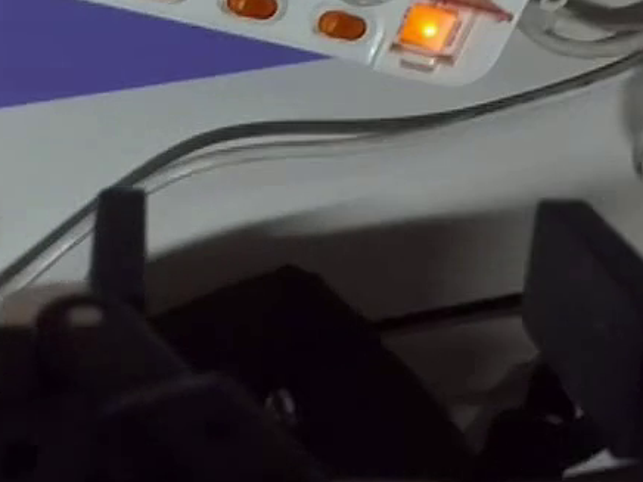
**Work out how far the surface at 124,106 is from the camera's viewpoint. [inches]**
20.3in

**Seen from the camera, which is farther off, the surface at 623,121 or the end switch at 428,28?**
the surface at 623,121

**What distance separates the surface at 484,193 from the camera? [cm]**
60.2cm

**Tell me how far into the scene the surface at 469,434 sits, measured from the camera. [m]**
0.703m

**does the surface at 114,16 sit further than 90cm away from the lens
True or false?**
false

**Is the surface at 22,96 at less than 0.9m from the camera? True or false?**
true

